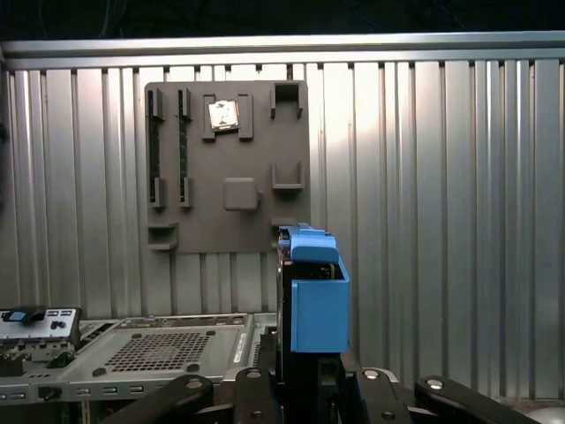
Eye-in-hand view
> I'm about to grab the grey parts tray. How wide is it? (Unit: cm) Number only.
19.9
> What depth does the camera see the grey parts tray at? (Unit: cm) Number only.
44.3
